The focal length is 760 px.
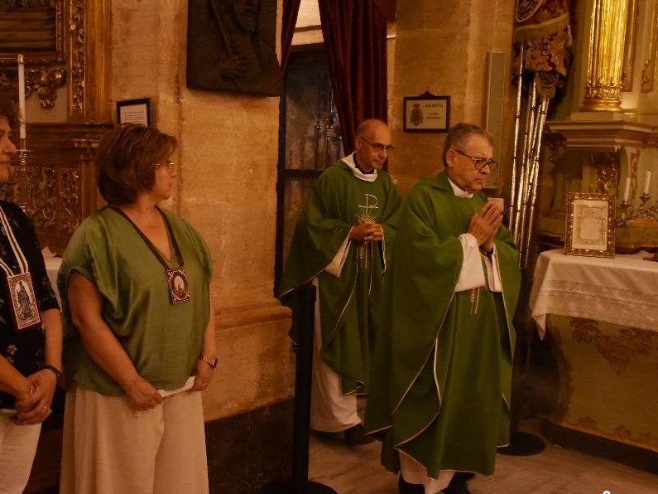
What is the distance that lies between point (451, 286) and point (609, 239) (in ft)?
5.30

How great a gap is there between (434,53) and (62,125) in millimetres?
3142

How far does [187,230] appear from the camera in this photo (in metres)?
2.69

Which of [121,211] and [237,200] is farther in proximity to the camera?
[237,200]

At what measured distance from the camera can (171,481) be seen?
2690 millimetres

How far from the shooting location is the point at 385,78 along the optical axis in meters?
5.62

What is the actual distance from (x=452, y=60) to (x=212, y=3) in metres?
2.72

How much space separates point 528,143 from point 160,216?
3.69 metres

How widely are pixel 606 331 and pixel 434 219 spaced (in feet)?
4.88

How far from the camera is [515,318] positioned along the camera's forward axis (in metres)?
5.17

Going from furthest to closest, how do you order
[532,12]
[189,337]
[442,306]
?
[532,12]
[442,306]
[189,337]

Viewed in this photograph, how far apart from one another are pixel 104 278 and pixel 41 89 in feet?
5.07

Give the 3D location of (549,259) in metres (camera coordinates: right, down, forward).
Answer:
(1.27, 0.07, 4.44)

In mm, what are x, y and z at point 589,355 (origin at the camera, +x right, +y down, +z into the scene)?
(1515, 628, 4477)

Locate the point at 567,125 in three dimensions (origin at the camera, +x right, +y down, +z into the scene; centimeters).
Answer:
(157, -80, 509)

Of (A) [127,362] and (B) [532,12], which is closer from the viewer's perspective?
(A) [127,362]

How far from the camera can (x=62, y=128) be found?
3.46 m

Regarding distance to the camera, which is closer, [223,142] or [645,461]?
[223,142]

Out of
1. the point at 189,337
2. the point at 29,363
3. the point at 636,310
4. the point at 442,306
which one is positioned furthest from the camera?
the point at 636,310

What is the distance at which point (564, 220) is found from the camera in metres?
5.26

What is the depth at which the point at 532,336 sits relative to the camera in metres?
5.35

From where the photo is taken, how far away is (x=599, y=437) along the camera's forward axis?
4438 mm

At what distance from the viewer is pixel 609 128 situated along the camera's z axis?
4.85m
